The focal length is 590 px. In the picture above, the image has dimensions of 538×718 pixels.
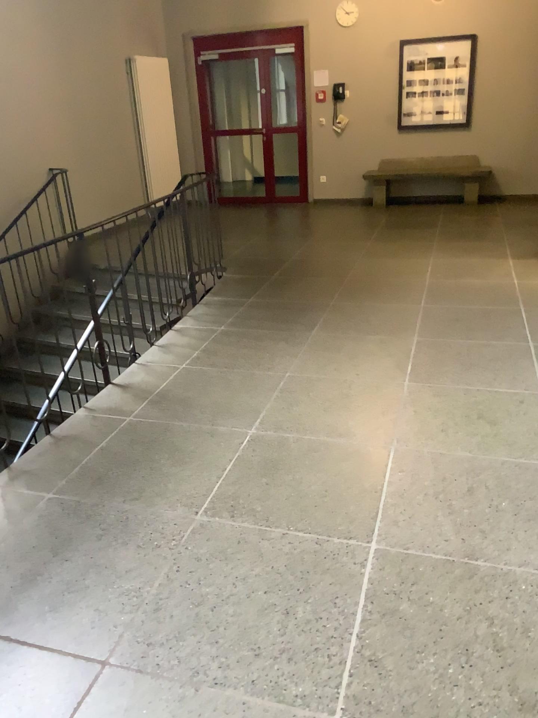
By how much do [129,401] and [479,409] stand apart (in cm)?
186

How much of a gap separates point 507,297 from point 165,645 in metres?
3.72

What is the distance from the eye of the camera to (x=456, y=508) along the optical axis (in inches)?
90.1

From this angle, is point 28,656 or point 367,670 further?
point 28,656

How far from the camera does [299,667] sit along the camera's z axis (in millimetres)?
1686

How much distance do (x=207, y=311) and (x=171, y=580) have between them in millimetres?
2862

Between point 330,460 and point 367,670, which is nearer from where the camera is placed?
point 367,670

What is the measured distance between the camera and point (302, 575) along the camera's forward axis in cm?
202

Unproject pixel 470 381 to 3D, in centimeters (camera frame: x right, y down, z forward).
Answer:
(113, 17, 330)

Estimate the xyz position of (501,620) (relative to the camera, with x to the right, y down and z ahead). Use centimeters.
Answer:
(71, 81, 180)

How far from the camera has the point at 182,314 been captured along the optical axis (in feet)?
15.3

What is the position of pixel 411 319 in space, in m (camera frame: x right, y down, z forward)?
(1.02, -0.22, 4.20)

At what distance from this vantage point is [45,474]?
8.77 feet

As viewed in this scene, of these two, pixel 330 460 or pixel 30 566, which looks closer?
pixel 30 566

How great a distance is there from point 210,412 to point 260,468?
23.7 inches

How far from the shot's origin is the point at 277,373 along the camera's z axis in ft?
11.6

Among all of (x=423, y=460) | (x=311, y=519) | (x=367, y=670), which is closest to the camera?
(x=367, y=670)

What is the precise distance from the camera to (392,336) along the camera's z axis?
12.9 ft

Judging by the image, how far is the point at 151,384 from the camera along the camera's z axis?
3488 mm

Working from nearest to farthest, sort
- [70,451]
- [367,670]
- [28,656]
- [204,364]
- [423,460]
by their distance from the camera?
[367,670] → [28,656] → [423,460] → [70,451] → [204,364]

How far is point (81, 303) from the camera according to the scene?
315 cm

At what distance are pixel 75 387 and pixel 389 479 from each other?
1.86 meters

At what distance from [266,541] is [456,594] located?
2.24 feet
